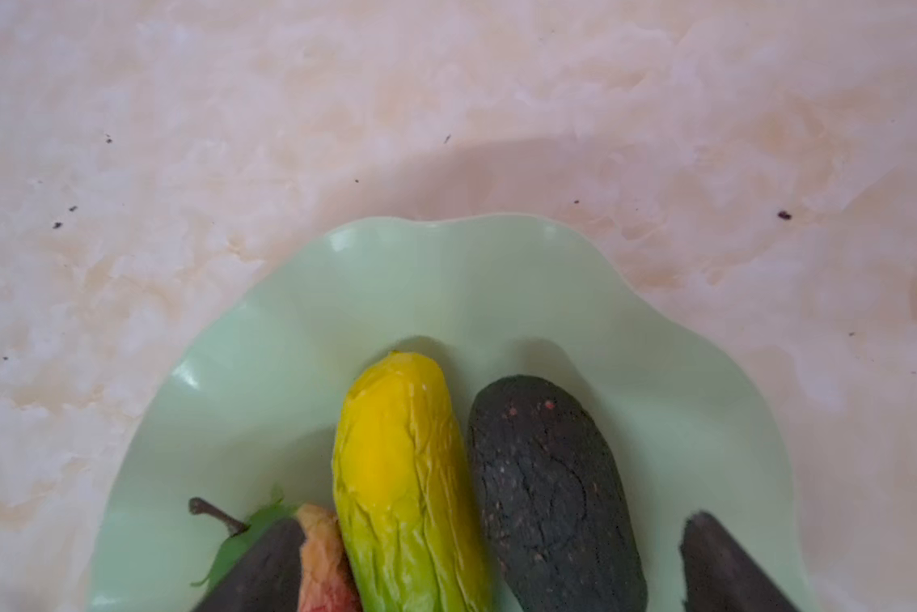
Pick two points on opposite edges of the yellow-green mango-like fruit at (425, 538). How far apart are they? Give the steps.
Real size: about 4.4 cm
Opposite edges: (347, 553), (479, 528)
Apparent size = sqrt((479 - 347)^2 + (553 - 528)^2) = 134 px
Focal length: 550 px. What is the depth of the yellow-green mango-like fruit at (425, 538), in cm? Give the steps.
Distance from the camera = focal length * real size / apparent size = 550 * 4.4 / 134 = 18.1 cm
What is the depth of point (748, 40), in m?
0.254
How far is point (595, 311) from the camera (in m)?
0.179
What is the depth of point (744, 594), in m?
0.073
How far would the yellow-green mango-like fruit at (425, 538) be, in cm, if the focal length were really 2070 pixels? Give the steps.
Distance from the camera = focal length * real size / apparent size = 2070 * 4.4 / 134 = 68.0 cm
